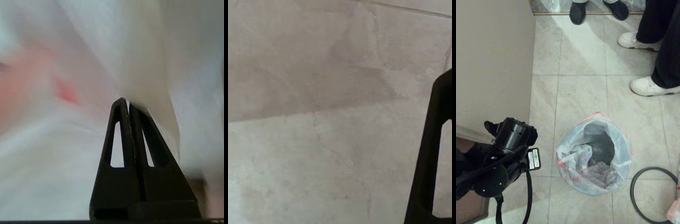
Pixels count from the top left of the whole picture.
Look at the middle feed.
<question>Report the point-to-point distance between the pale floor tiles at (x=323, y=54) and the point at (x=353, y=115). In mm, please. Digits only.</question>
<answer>83</answer>
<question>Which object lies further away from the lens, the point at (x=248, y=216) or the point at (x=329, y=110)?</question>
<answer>point at (x=248, y=216)</answer>
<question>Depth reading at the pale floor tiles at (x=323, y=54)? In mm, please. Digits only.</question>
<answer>529</answer>
